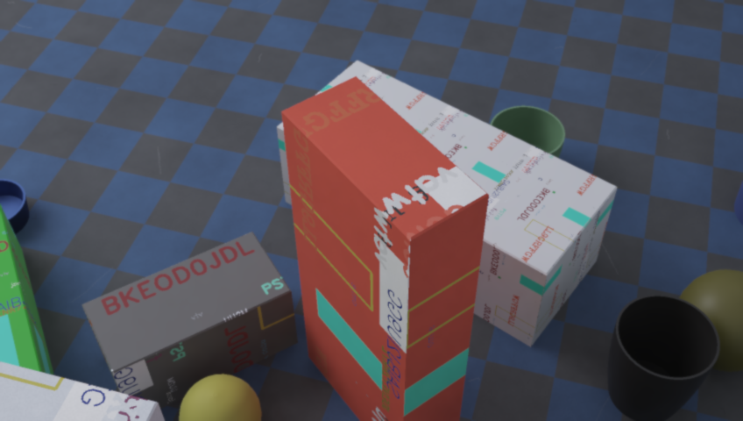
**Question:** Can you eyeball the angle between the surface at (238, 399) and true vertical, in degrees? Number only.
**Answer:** 56

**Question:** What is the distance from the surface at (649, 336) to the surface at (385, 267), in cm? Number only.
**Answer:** 21.2

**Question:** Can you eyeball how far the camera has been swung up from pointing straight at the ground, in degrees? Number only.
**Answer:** 42

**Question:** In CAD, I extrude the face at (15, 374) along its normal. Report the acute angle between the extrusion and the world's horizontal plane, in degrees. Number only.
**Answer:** 90

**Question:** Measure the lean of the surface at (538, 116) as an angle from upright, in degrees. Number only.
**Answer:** 2

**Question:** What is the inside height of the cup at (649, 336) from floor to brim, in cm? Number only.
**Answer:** 5.4

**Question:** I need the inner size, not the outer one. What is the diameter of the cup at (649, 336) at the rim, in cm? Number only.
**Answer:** 5.0

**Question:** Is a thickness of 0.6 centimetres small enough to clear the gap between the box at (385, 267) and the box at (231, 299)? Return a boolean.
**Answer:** true

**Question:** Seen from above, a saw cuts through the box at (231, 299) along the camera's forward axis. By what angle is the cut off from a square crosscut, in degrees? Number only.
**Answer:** 30

